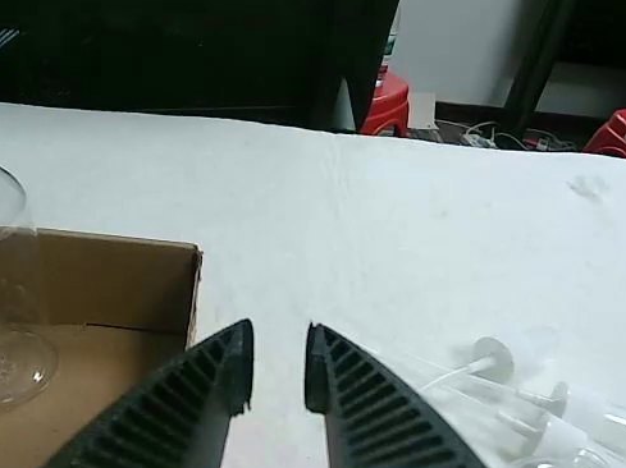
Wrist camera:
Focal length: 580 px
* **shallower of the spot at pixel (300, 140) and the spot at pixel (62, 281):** the spot at pixel (62, 281)
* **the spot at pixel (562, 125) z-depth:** 187.9 cm
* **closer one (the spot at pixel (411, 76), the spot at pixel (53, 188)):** the spot at pixel (53, 188)
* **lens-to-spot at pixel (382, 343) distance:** 32.1 cm
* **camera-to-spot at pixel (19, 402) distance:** 26.4 cm
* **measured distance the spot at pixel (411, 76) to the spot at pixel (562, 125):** 49.9 cm
